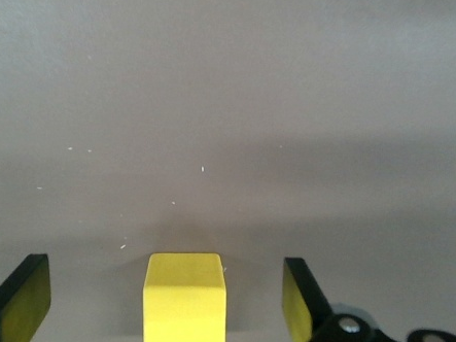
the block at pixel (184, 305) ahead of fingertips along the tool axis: 6.3 cm
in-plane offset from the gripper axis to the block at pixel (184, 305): 0.5 cm to the right, 5.5 cm down
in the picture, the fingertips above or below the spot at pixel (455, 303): above
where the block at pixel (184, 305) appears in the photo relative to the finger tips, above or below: below
